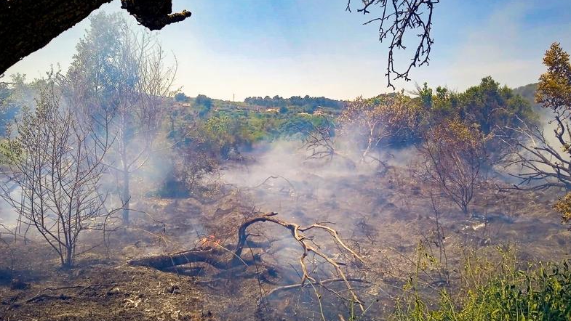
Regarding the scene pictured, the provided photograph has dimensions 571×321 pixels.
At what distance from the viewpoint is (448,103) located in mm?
18199

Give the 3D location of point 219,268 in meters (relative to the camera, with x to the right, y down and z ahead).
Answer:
(-1.48, 2.42, 7.05)

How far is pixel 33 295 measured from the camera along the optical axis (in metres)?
5.34

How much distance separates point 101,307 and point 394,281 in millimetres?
5513

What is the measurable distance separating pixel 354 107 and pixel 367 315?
15.2m

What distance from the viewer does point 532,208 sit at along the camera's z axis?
1054 cm

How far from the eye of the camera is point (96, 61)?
70.5 feet

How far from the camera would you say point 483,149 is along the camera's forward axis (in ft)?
39.2

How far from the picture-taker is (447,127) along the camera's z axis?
12.5 metres

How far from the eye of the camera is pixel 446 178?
12.3 m

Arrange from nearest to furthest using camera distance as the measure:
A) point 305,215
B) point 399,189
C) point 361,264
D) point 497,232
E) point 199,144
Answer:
1. point 361,264
2. point 497,232
3. point 305,215
4. point 399,189
5. point 199,144

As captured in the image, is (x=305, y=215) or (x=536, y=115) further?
(x=536, y=115)

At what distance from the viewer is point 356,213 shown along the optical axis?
11.3 m

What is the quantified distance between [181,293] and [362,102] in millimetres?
15799

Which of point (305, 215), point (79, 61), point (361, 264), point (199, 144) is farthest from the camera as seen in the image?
point (79, 61)

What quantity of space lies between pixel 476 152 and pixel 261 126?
20994 mm

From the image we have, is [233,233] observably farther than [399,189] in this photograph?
No

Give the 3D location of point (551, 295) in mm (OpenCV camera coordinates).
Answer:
(2467, 1250, 2938)

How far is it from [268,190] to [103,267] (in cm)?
778

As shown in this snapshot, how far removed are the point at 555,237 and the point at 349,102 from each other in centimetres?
1305

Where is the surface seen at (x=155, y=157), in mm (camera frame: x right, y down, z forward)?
(-5805, -112, 14022)

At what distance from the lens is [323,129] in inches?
669

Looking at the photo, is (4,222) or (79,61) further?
(79,61)
